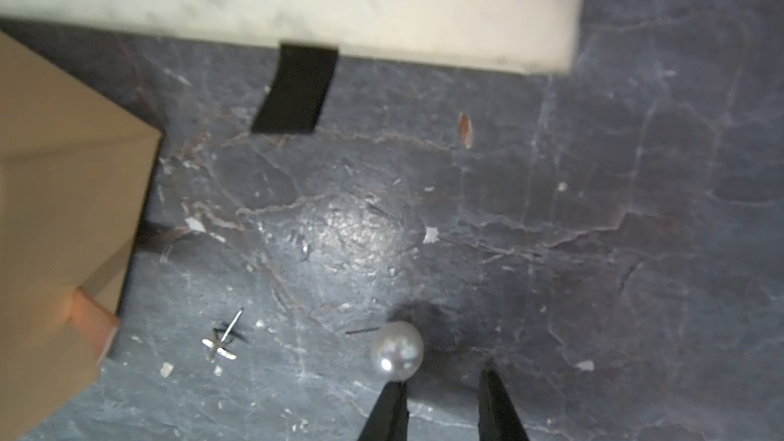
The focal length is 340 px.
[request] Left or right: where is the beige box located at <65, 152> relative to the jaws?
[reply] left
